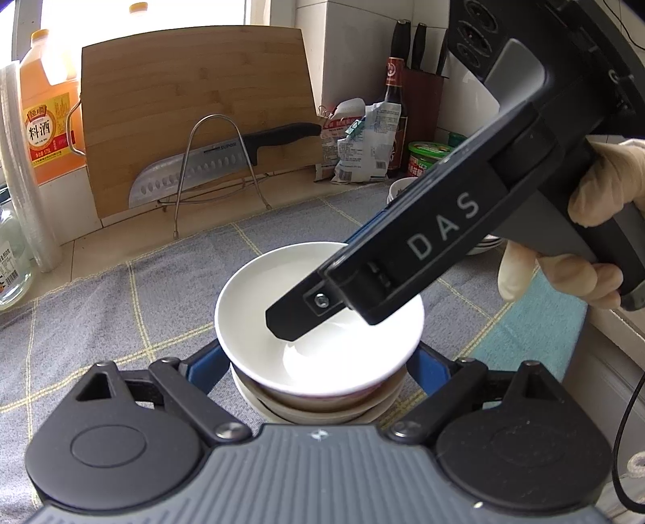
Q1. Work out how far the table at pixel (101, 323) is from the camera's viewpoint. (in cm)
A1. It's roughly 24.1 cm from the lens.

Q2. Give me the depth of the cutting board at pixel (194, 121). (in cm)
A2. I'd say 34.1 cm.

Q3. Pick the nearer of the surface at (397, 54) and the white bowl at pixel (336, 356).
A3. The closer one is the white bowl at pixel (336, 356).

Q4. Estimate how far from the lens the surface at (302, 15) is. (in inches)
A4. About 17.7 in.

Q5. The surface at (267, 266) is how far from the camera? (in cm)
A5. Its depth is about 18.3 cm.

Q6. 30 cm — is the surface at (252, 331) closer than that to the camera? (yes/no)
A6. yes

